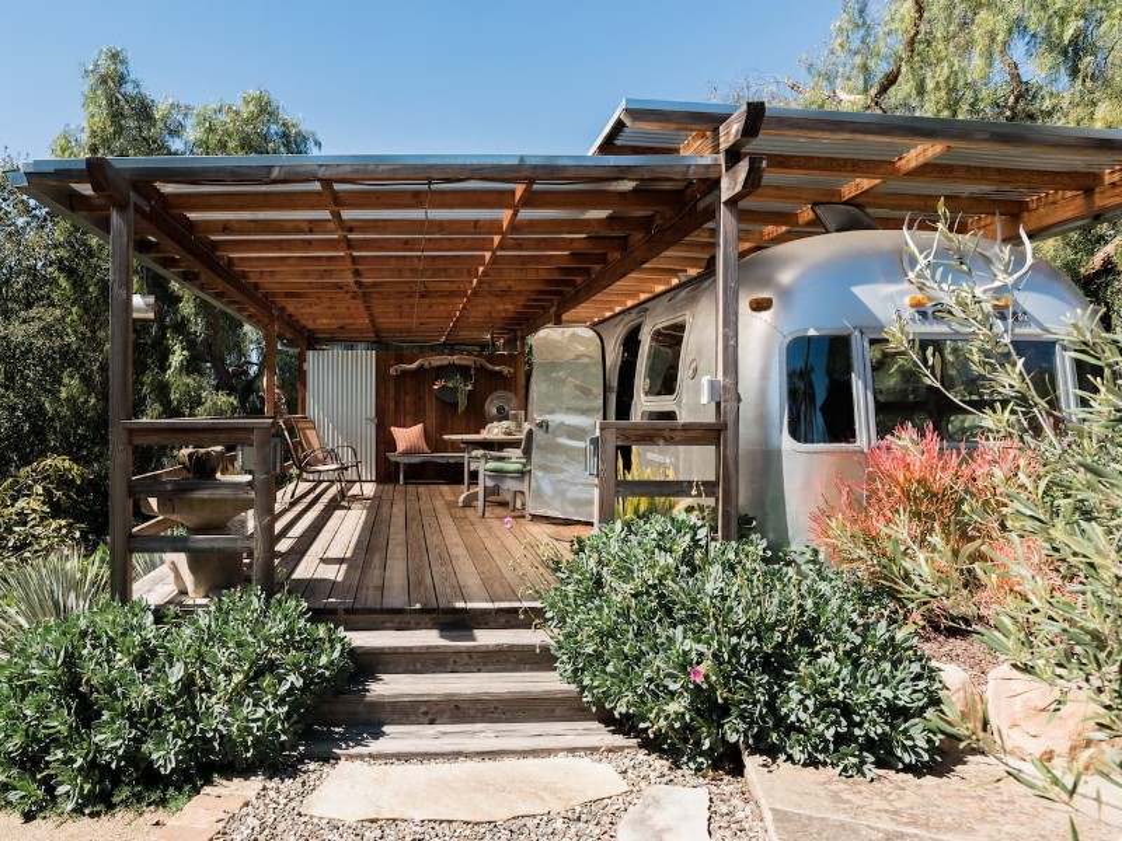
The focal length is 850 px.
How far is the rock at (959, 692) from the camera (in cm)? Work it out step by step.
Edges: (933, 662), (983, 730)
Physical span ≈ 37.9 cm
Span in the image = sqrt((983 - 933)^2 + (730 - 662)^2) = 84 px
Distance from the camera = focal length * physical span / span in the image = 850 * 37.9 / 84 = 383.5 cm
